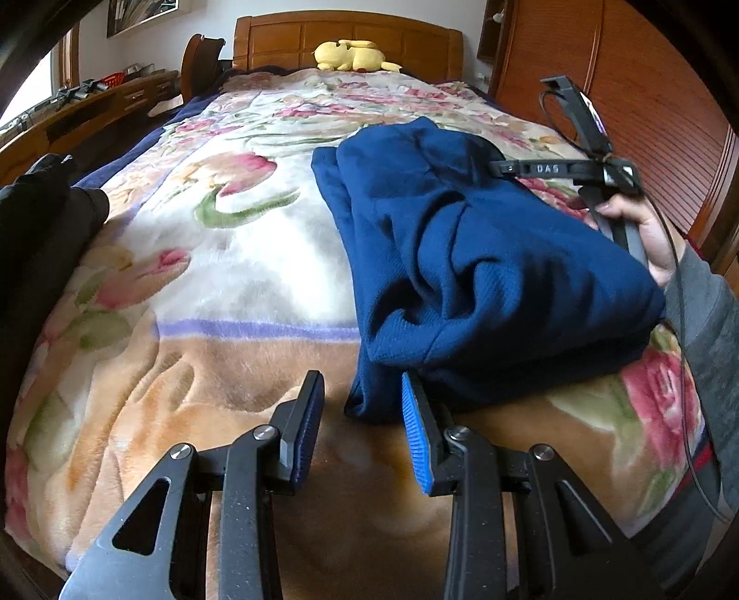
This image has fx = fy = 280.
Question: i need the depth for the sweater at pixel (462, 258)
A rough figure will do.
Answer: It's 4 inches away.

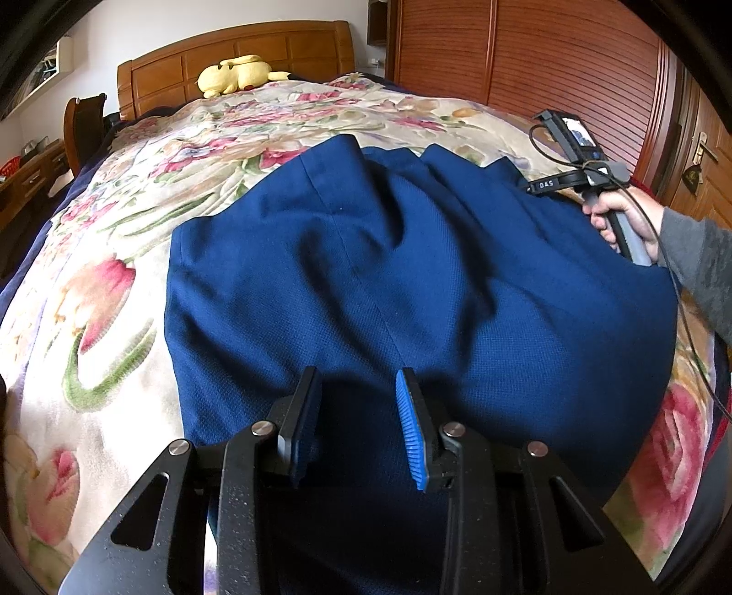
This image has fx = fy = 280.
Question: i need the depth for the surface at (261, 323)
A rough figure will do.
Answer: It's 6 inches away.

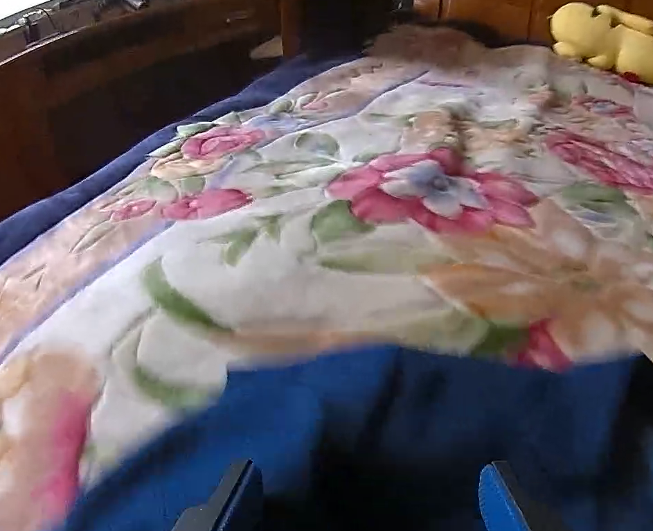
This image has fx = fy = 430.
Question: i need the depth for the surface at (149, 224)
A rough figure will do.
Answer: It's 15 inches away.

